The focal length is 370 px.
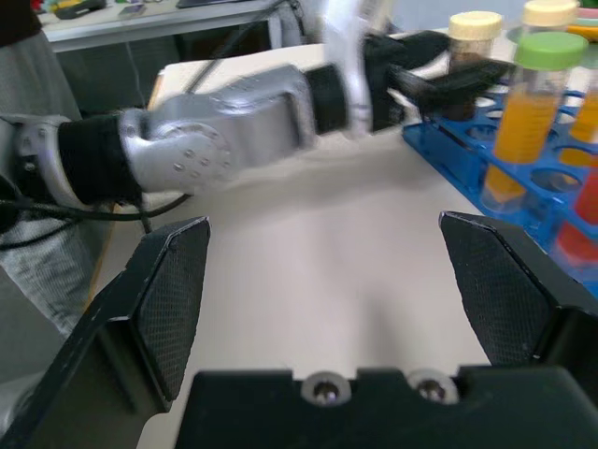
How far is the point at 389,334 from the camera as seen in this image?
205 mm

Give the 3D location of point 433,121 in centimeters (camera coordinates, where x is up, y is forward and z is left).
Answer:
(8.9, 31.6, -11.9)

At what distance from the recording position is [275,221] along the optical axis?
28.9cm

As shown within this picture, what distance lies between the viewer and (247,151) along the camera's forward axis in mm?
244

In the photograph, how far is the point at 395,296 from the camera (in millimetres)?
225

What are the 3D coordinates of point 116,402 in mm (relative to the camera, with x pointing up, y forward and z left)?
(-31, 64, 31)

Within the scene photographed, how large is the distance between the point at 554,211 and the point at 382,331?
0.12 m

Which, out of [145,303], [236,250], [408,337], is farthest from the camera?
[236,250]

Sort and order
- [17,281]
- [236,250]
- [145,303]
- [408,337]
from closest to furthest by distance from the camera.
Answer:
[145,303]
[408,337]
[236,250]
[17,281]

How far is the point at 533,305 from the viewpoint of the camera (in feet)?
0.22

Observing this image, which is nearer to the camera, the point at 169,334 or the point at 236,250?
the point at 169,334

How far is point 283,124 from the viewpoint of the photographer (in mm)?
243

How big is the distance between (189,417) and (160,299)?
2.8 cm

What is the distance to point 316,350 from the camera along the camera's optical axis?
8.00 inches

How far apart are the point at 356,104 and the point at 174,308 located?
0.20 metres

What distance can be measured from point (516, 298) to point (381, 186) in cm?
25.1

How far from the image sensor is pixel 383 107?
0.26 meters

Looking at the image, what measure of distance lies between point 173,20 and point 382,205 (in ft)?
3.12

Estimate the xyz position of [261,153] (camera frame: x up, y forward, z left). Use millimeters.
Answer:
(47, 249, 22)

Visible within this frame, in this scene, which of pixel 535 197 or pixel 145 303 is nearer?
pixel 145 303

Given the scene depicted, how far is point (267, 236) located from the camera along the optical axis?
0.28m

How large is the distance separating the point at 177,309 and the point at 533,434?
6.3 cm

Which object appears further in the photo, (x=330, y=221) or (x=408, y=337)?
(x=330, y=221)
